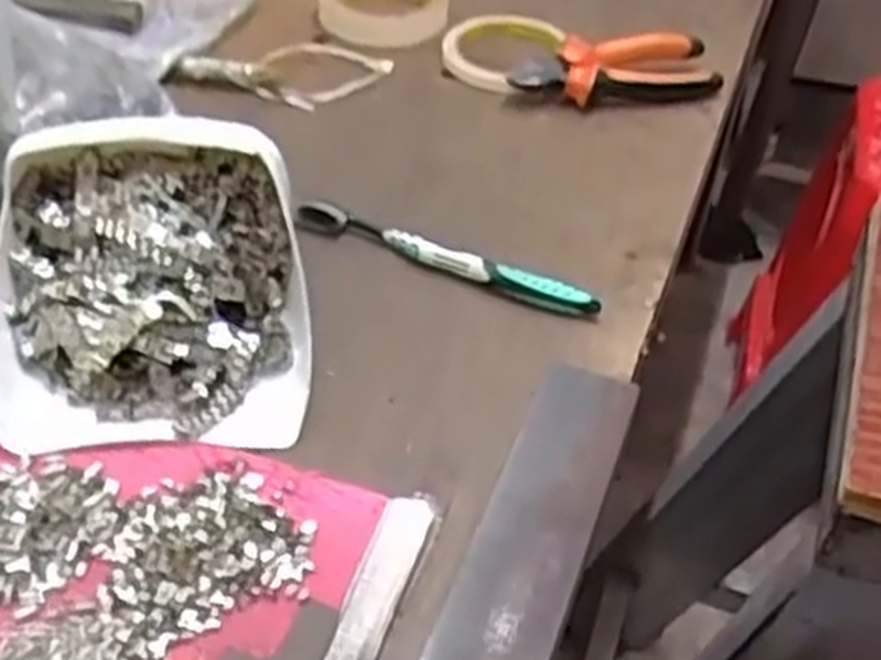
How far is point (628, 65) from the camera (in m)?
0.77
